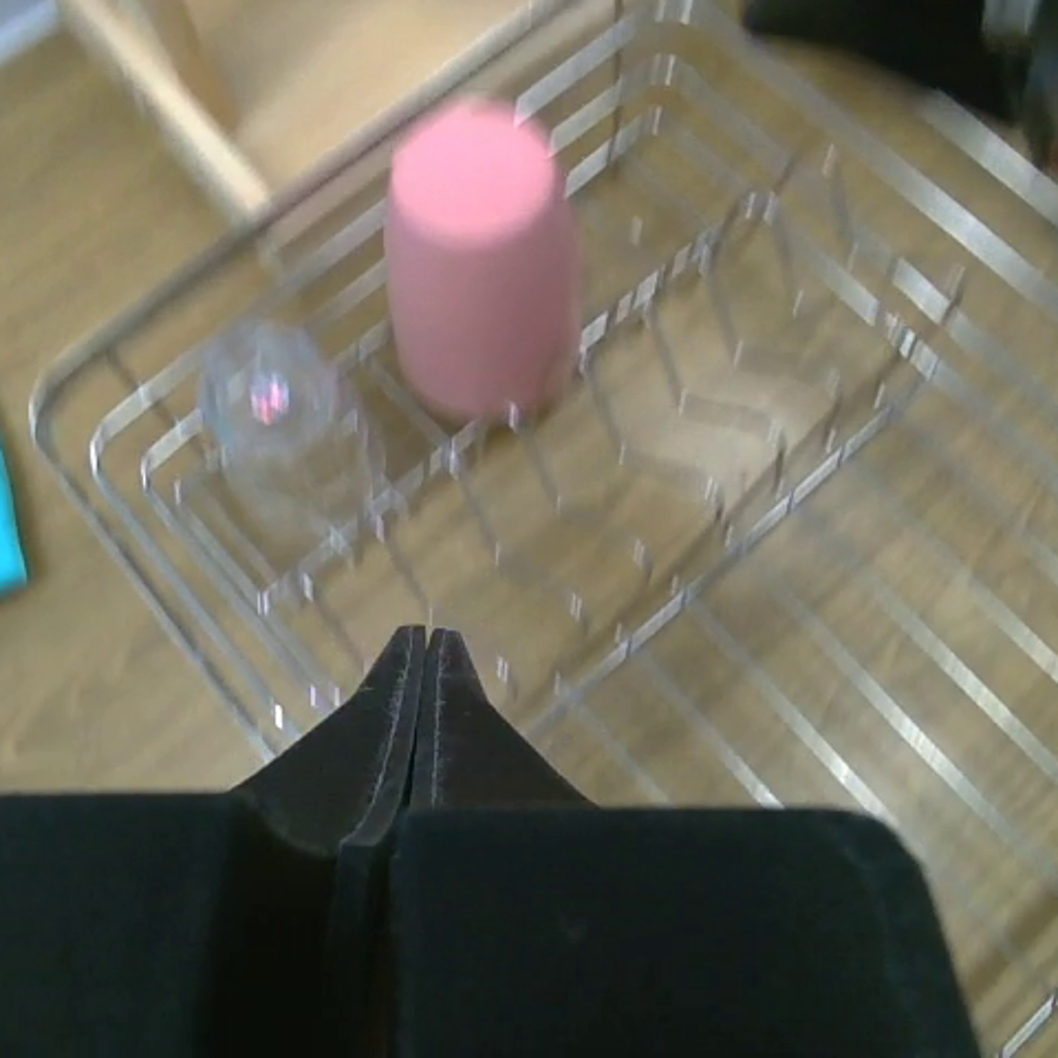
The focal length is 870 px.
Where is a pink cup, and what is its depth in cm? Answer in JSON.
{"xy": [477, 232], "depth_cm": 26.5}
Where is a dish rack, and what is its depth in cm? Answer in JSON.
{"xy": [825, 545], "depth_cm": 37.2}
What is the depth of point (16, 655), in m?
0.375
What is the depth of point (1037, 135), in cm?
16.7
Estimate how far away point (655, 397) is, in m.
0.392
